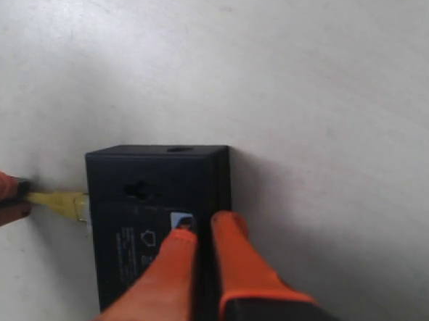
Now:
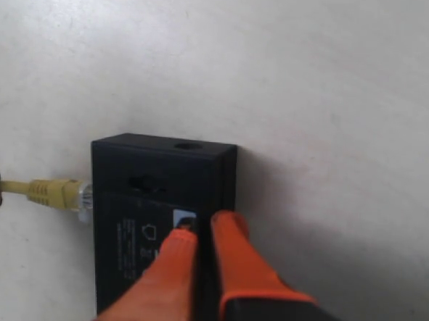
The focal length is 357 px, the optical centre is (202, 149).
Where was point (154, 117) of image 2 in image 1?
[153, 127]
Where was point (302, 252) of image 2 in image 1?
[298, 257]
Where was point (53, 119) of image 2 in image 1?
[52, 130]
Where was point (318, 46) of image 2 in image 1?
[311, 60]
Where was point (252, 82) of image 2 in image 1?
[249, 94]
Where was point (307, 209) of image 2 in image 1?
[302, 215]
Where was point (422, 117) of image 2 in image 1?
[409, 126]
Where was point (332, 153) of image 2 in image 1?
[325, 161]
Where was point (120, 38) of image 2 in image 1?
[120, 51]
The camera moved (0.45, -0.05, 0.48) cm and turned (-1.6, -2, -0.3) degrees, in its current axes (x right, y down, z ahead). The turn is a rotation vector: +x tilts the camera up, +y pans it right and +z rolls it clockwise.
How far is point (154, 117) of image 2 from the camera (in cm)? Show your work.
Same point in image 1: (153, 127)
Lens distortion: small
With the camera's turn undone = (153, 127) rotated by (1.6, 2, 0.3) degrees = (166, 117)
Shift in x = 166 − 154 = 12 px
Pixels from centre = 166 − 202 = -36 px
Depth = (focal length × move right − pixels from centre × move ahead) ÷ shift = (357 × 0.45 − (-36) × 0.48) ÷ 12 = (160.65 − (-17.28)) ÷ 12 = 177.93 ÷ 12 = 14.8 cm
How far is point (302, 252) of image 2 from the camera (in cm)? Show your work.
Same point in image 1: (298, 257)
Lens distortion: small
With the camera's turn undone = (298, 257) rotated by (1.6, 2, 0.3) degrees = (310, 248)
Shift in x = 310 − 302 = 8 px, too small to triangulate
Depth by eye ≈ 13.1 cm
